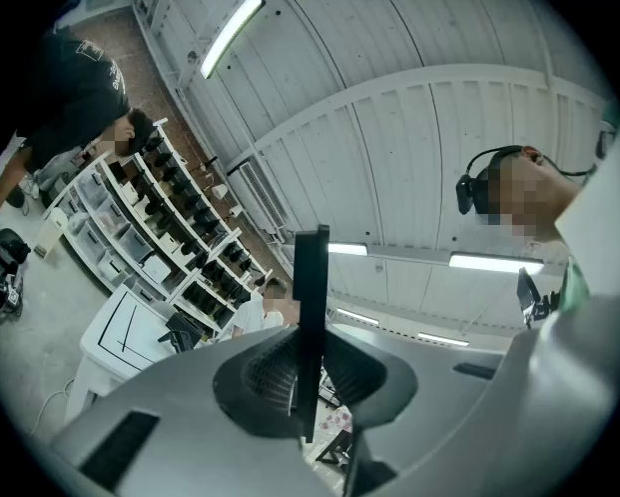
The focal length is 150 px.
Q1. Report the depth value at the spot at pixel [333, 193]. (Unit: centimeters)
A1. 199 centimeters

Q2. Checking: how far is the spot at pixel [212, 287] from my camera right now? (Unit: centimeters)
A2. 214 centimeters

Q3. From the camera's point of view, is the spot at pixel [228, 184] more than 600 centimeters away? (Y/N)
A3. N

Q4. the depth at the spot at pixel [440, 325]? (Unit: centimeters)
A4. 222 centimeters

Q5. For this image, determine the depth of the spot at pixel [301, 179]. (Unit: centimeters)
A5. 212 centimeters

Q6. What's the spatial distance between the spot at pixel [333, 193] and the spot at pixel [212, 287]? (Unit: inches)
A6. 93 inches

